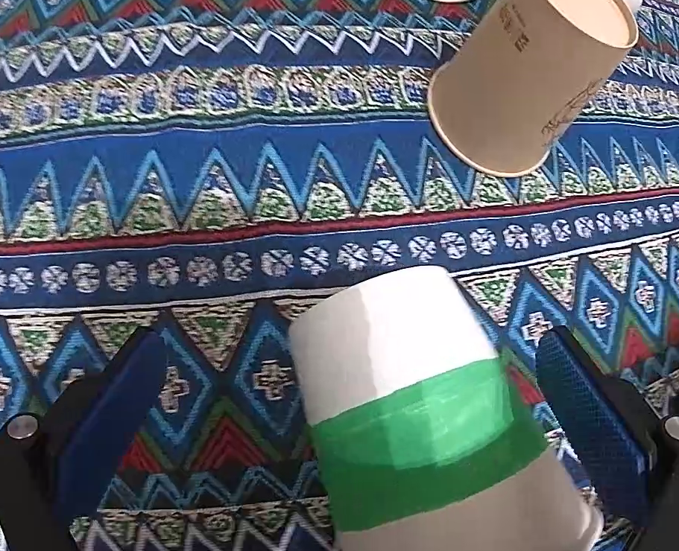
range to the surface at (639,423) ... 7 cm
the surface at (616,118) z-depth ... 23 cm
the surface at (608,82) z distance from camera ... 24 cm
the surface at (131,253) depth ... 16 cm
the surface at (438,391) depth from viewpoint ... 10 cm
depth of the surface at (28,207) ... 16 cm
